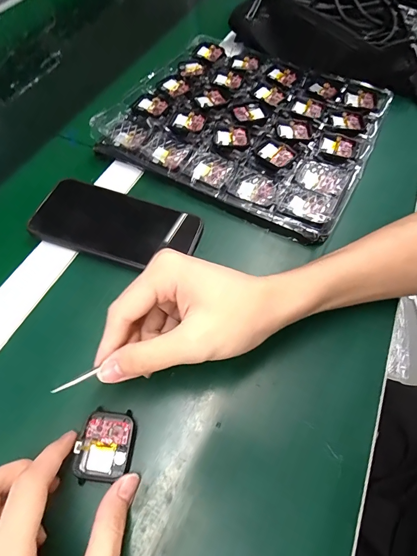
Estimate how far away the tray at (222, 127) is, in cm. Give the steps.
Edges: (93, 117), (338, 221)
Actual size ≈ 33.2 cm
Apparent size = √((338 - 93)² + (221 - 117)²) = 266 px
Focal length ≈ 330 px
Distance = focal length × actual size / apparent size = 330 × 33.2 / 266 = 41.2 cm
